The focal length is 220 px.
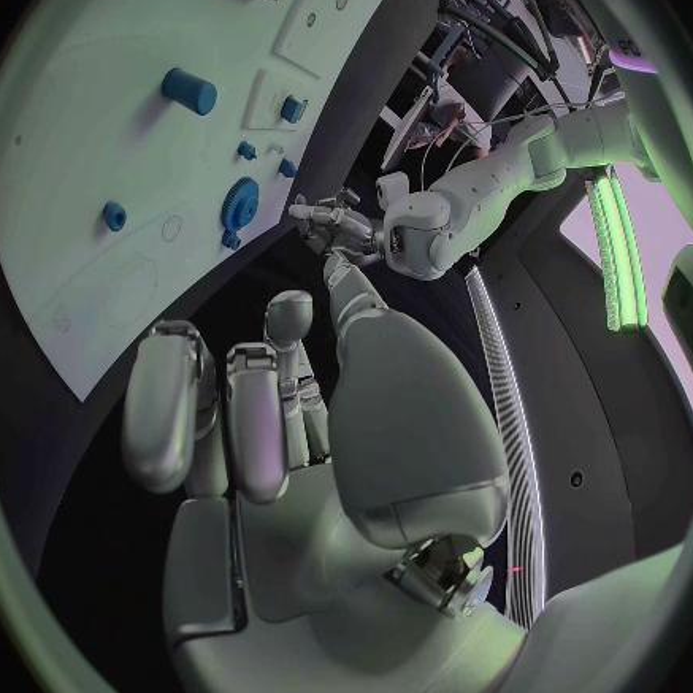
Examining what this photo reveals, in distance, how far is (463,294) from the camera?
7.241ft

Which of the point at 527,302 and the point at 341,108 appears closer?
the point at 341,108

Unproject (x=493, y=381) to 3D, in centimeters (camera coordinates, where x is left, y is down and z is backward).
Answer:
(-126.4, 24.8, -157.3)

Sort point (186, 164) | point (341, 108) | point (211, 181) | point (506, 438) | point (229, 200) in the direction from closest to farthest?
1. point (186, 164)
2. point (211, 181)
3. point (229, 200)
4. point (341, 108)
5. point (506, 438)

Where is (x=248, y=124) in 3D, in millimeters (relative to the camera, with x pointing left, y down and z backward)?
(96, -173, -151)

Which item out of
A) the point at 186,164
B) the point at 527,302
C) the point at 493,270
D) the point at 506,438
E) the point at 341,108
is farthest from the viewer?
the point at 493,270

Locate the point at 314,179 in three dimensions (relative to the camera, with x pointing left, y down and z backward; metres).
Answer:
(0.074, -0.311, -0.436)

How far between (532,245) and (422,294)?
1.516 m

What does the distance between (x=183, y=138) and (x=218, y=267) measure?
20.0cm

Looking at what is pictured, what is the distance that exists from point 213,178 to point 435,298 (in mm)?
1748

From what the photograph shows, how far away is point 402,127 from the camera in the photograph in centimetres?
117.6

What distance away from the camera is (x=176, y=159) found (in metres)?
0.107

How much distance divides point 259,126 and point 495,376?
6.590 ft

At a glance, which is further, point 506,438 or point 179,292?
point 506,438

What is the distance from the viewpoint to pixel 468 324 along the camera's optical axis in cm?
187.2

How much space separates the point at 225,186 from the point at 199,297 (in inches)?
5.89

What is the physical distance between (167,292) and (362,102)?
48.3 centimetres

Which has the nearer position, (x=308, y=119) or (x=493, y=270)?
(x=308, y=119)

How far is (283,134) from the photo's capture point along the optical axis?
216 millimetres

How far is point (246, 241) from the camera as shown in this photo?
12.28 inches

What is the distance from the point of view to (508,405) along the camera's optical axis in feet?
4.455

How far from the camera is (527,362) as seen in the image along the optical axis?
133.8cm

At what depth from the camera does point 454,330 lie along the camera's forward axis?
162.0 centimetres
